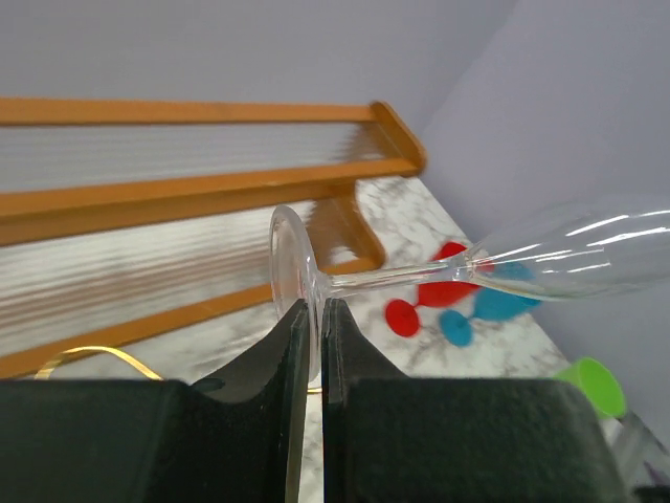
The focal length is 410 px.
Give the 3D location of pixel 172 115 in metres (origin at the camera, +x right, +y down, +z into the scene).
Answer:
(-0.140, -0.118, 0.342)

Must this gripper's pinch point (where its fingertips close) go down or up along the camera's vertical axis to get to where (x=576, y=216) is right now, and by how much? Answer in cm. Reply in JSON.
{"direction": "up", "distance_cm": 3.9}

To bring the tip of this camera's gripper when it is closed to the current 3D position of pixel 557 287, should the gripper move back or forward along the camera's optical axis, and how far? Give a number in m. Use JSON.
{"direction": "forward", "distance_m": 0.044}

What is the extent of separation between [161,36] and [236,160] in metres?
0.222

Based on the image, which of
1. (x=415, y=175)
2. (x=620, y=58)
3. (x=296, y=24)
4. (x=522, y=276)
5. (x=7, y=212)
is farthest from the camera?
(x=620, y=58)

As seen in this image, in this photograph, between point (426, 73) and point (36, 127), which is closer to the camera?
point (36, 127)

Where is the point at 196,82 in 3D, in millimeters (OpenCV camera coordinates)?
(-185, -226, 529)

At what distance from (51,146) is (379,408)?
34.1 centimetres

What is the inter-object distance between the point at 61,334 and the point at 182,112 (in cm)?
31.4

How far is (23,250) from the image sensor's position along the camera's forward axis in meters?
0.509

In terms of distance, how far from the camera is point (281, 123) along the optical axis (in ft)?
1.322

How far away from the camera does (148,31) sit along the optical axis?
444 mm

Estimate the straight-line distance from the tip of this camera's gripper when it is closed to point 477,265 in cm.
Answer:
8.8

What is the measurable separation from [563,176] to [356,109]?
534mm

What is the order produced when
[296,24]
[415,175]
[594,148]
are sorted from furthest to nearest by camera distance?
1. [594,148]
2. [296,24]
3. [415,175]

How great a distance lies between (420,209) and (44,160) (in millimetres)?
754

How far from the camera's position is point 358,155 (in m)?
0.455

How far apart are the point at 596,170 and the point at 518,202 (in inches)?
6.32

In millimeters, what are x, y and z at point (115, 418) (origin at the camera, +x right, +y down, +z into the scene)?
(-18, 13, 32)

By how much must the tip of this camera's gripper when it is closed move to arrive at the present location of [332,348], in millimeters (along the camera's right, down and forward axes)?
(6, 3, -52)

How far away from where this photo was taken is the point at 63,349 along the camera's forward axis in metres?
0.328

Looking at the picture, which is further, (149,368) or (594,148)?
(594,148)

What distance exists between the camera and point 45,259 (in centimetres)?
51.6

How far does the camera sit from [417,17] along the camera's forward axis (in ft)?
2.172

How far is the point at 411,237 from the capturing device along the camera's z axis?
856mm

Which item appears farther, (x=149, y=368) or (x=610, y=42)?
(x=610, y=42)

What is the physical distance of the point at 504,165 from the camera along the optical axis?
2.890ft
